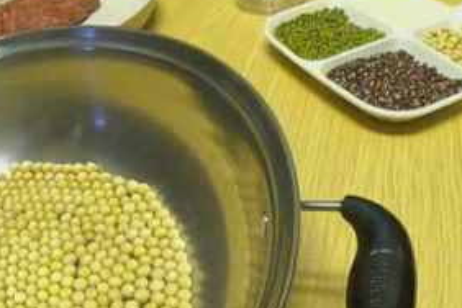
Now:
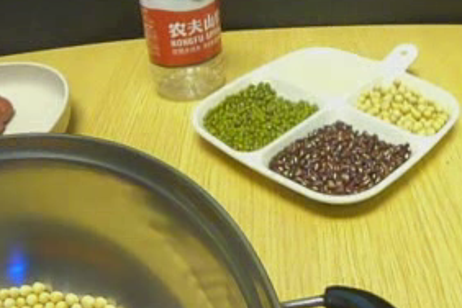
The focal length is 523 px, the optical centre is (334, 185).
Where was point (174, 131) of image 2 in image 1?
[245, 38]
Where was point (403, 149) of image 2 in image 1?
[458, 83]
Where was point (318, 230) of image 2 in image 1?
[361, 140]
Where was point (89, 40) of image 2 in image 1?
out of view
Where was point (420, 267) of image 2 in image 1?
[450, 191]
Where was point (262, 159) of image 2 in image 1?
[322, 68]
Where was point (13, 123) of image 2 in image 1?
[98, 13]
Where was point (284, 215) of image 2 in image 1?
[331, 122]
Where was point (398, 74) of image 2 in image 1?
out of view
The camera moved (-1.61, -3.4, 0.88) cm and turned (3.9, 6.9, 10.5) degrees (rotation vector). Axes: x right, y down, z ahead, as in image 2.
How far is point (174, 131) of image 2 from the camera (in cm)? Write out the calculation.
In image 1: (245, 38)
Lens distortion: too large to triangulate
Estimated depth ≈ 36.4 cm
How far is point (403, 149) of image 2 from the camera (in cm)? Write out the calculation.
In image 1: (458, 83)
Lens distortion: too large to triangulate
Estimated depth ≈ 32.0 cm
